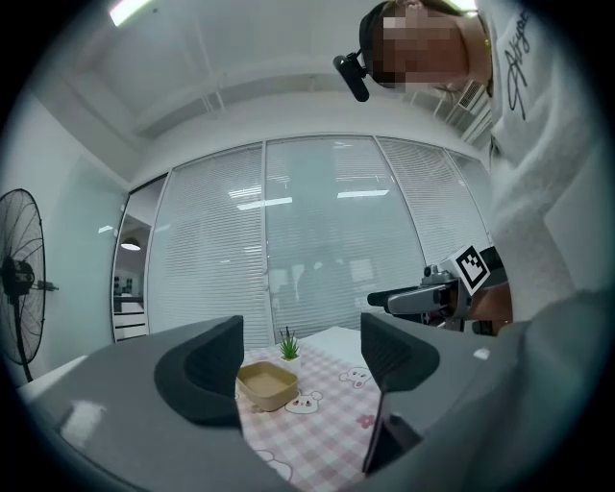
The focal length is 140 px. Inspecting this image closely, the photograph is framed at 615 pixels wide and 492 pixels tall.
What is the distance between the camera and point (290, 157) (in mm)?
1145

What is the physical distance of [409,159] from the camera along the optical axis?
1.178 m

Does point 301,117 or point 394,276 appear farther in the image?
point 301,117

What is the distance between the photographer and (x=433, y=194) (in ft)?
3.497

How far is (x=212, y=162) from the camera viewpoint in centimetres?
118.1

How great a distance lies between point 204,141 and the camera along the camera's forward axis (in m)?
1.247

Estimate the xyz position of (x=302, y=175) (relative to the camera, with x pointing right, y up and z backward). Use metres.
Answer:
(-0.045, 0.556, -1.081)

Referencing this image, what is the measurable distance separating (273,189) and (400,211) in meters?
0.990

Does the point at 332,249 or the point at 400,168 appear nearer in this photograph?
the point at 332,249

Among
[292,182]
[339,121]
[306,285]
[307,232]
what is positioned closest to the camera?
[306,285]

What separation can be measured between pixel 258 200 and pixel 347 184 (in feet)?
2.246

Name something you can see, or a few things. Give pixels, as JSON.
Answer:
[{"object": "container", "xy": [267, 384]}]

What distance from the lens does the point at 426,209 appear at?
1.016m

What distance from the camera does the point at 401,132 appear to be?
1291 mm

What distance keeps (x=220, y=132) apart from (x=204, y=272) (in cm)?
159.2

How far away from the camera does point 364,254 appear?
0.906 meters

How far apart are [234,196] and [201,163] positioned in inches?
28.03

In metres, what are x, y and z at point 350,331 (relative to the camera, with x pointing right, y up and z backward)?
(0.221, -0.448, -0.676)
